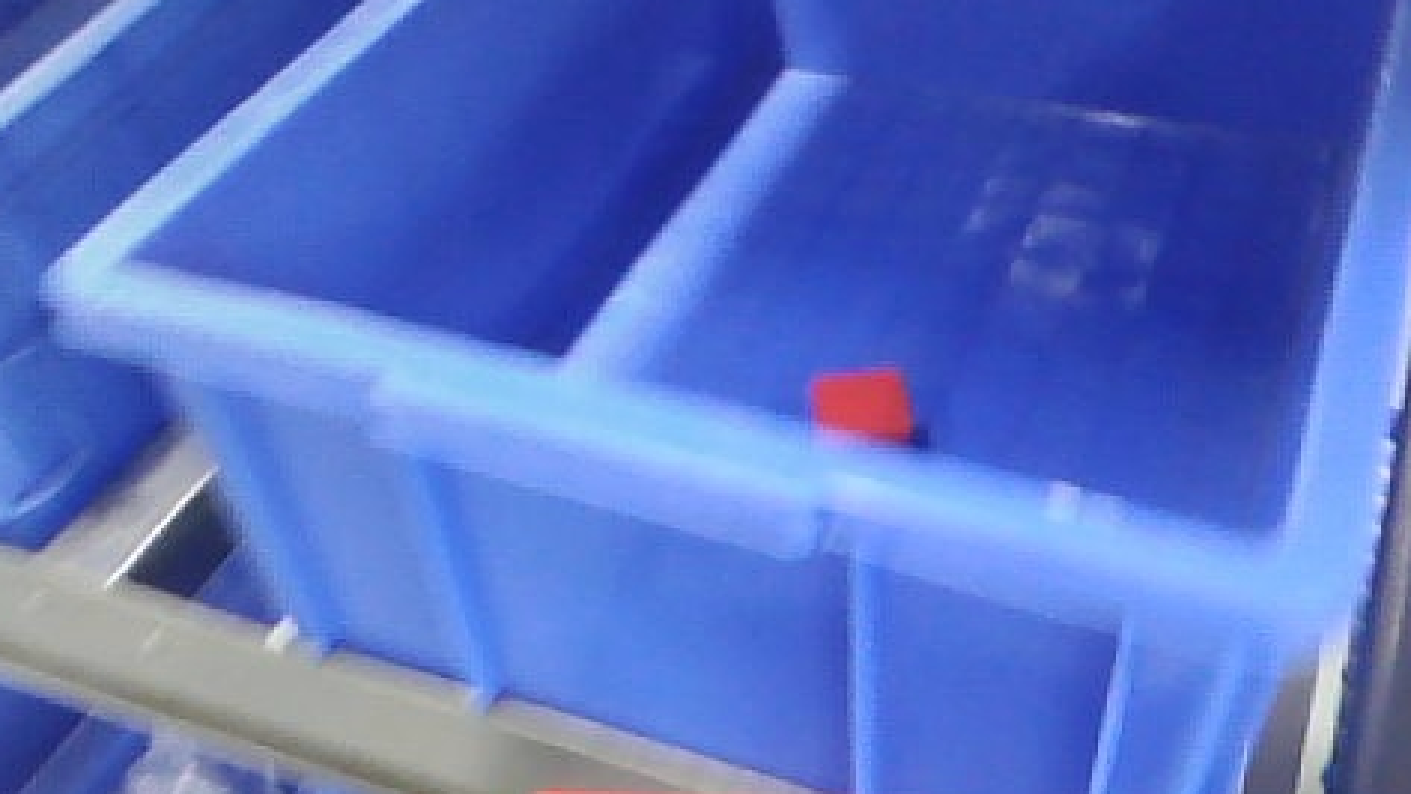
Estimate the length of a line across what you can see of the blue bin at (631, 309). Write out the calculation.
Real size: about 35.6 cm
Opposite edges: (57, 277), (1404, 354)
Apparent size = sqrt((1404 - 57)^2 + (354 - 277)^2) = 1349 px
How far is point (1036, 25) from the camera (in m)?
0.730
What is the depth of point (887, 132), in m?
0.755
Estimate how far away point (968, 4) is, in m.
0.738
